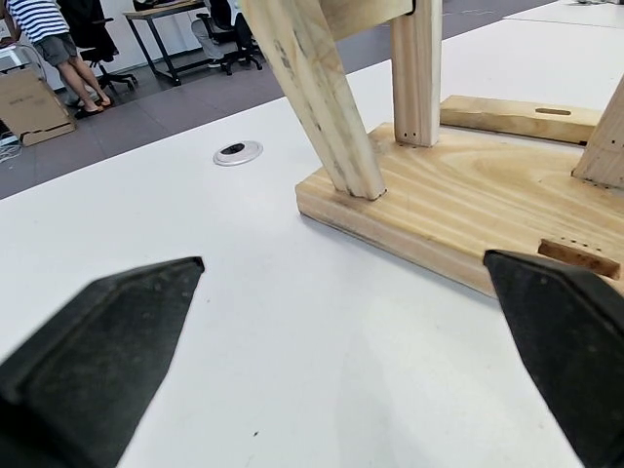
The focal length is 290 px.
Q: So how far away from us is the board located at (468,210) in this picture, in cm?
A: 19.3 cm
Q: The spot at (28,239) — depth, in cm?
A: 27.7 cm
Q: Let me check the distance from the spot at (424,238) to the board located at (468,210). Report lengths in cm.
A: 3.8 cm
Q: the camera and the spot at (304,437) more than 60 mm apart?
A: yes
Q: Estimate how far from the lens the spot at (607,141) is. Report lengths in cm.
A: 18.5 cm
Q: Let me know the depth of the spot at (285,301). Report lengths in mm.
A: 194 mm
